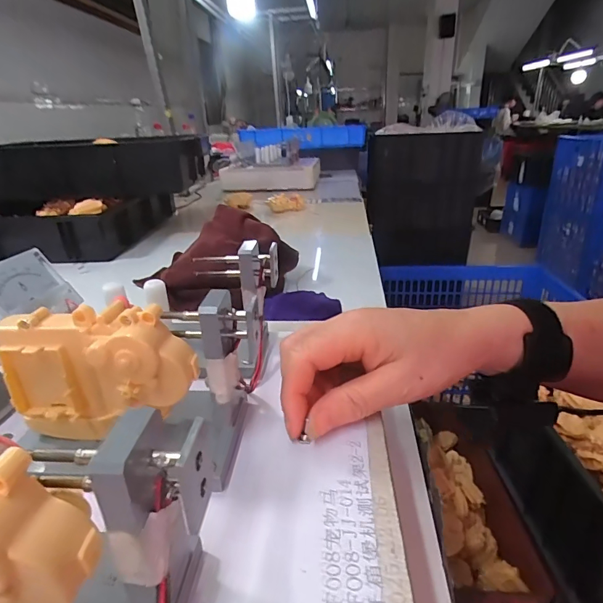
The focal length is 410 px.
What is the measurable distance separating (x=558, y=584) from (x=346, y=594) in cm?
83.1

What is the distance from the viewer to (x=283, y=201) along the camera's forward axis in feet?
3.514

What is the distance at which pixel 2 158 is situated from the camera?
0.807m

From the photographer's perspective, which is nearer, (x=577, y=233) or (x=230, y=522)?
(x=230, y=522)

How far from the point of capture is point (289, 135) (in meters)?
1.841

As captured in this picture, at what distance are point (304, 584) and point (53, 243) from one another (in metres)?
0.774

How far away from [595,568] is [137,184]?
43.59 inches

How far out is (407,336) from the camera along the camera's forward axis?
23.5cm

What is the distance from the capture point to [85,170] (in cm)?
82.8

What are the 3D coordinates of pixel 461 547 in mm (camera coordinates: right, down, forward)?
(312, 481, 799)

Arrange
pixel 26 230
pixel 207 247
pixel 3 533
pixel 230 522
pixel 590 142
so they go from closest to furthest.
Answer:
1. pixel 3 533
2. pixel 230 522
3. pixel 207 247
4. pixel 26 230
5. pixel 590 142

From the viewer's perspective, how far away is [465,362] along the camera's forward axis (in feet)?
0.802

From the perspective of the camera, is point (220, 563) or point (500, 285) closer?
point (220, 563)

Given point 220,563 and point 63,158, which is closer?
point 220,563

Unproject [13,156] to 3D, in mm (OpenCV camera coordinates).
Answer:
(-568, -286, 806)

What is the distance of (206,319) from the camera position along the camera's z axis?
203 mm

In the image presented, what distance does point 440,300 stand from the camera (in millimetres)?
1676

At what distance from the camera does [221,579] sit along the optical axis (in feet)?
0.533

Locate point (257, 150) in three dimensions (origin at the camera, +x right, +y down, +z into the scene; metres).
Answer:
(-0.156, -0.532, 1.444)

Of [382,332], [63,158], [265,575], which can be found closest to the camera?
[265,575]

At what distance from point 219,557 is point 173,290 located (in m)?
0.438

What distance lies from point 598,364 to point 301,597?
0.242m

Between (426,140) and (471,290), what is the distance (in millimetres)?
819
